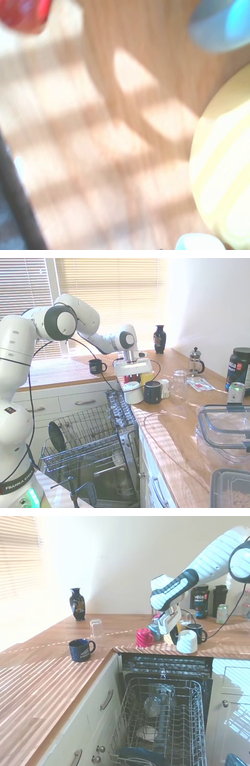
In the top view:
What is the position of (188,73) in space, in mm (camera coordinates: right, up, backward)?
(29, 24, -145)

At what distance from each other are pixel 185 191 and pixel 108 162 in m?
0.042

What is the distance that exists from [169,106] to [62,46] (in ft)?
0.180

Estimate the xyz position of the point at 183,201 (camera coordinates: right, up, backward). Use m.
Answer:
(0.029, -0.039, -0.158)

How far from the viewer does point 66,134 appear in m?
0.141

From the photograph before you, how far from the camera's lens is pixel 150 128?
147 mm

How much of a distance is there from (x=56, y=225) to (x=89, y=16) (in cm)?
9.7

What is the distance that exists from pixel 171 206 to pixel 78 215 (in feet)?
0.151

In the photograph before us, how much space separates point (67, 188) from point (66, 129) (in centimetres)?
2.8

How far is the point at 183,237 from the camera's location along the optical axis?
0.529 ft

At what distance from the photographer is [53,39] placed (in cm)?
13.2

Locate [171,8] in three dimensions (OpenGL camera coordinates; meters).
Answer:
(0.020, 0.051, -0.138)

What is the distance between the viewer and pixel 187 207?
0.522 ft

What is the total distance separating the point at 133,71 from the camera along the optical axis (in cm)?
14.0

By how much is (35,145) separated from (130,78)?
0.052 meters

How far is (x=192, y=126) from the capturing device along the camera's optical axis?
0.494 feet

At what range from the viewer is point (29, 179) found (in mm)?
143

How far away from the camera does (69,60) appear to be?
0.442 feet
